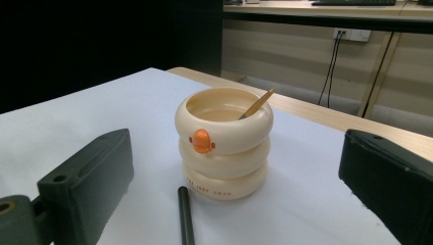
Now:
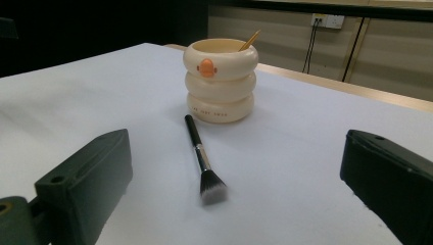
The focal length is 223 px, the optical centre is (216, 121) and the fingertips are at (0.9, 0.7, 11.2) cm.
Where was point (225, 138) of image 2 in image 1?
[224, 224]
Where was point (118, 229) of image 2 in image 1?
out of view
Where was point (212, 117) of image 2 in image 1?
[212, 195]
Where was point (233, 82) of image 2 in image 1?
[238, 155]
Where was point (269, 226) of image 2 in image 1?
out of view
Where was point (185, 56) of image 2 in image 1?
[177, 118]
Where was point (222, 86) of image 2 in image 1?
[223, 160]
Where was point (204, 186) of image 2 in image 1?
out of view
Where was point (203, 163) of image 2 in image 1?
out of view
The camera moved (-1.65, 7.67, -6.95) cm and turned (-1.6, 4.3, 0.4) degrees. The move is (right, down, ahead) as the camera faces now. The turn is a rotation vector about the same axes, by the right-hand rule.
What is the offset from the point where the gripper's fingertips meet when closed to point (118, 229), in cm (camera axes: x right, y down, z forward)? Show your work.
Same point in image 1: out of view, so can't triangulate
Estimated depth ≈ 18.6 cm
Right of the camera = (x - centre x) × depth / focal length = (118 - 216) × 18.6 / 223 = -8.2 cm
Down from the camera = (y - centre y) × depth / focal length = (229 - 121) × 18.6 / 223 = 9.0 cm
Offset = (right, down, depth) - fingertips = (-8.2, 9.0, 18.6) - (0.9, 0.7, 11.2) = (-9.1, 8.3, 7.4) cm
Between the fingers? no
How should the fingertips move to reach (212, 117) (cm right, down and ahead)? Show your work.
Same point in image 1: (212, 195)
Lens distortion: small
With the camera's turn undone = (212, 195) rotated by (1.6, -4.3, -0.4) degrees = (196, 189)
Disparity in y = 189 - 117 = 72 px
Pixels from centre = 189 - 121 = 68 px
Depth = (focal length × move down - pixels from centre × move ahead) / disparity = (223 × 7.67 - 68 × (-6.95)) / 72 = (1710.41 - (-472.6)) / 72 = 2183.01 / 72 = 30.3 cm
Right of the camera = (x - centre x) × depth / focal length = (212 - 216) × 30.3 / 223 = -0.5 cm
Down from the camera = (y - centre y) × depth / focal length = (117 - 121) × 30.3 / 223 = -0.5 cm
Offset = (right, down, depth) - fingertips = (-0.5, -0.5, 30.3) - (0.9, 0.7, 11.2) = (-1.4, -1.2, 19.1) cm
Between the fingers? no
